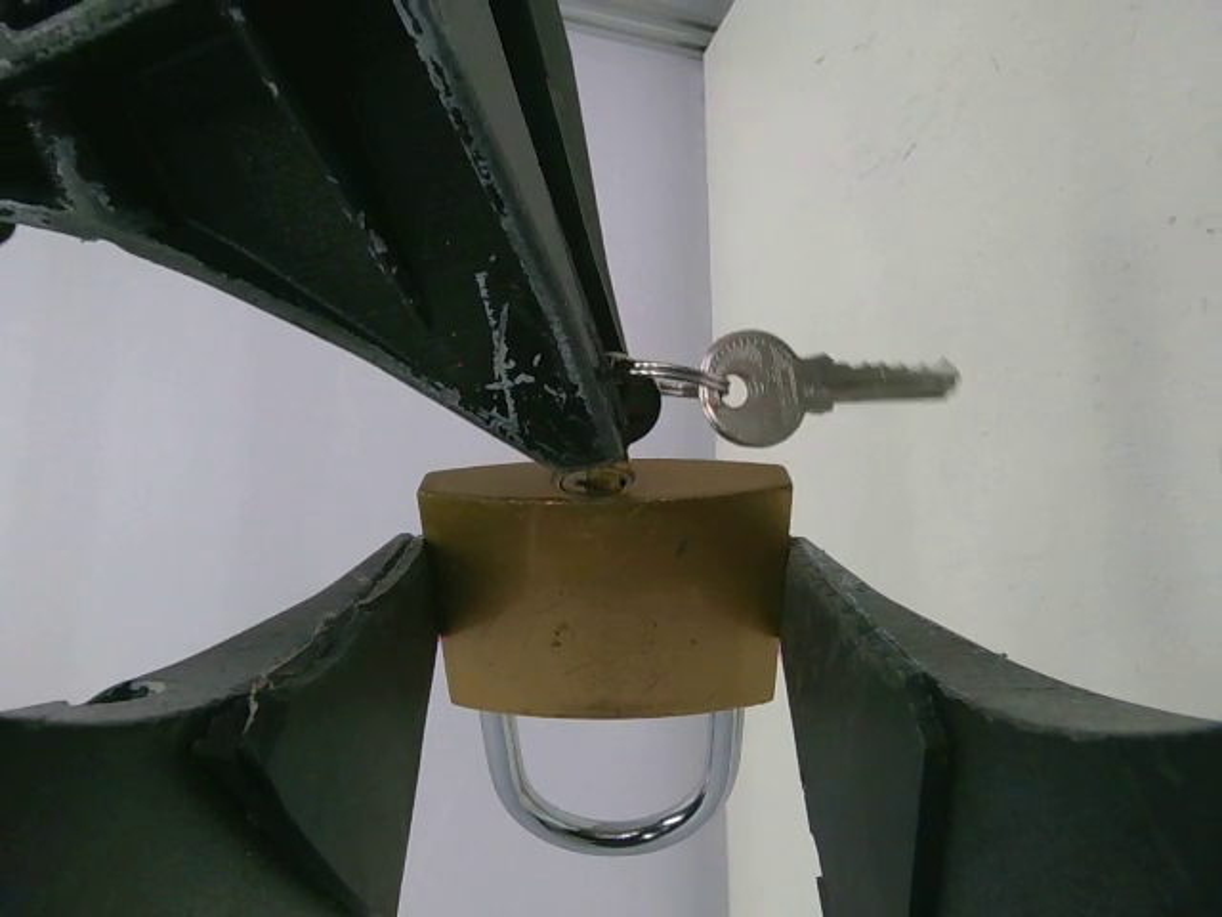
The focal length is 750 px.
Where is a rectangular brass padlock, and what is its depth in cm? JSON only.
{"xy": [625, 606], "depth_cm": 13.4}
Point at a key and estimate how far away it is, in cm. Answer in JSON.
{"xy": [791, 386], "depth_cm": 13.7}
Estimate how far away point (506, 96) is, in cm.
9.6
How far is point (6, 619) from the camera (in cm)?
53.7
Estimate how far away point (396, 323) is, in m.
0.111
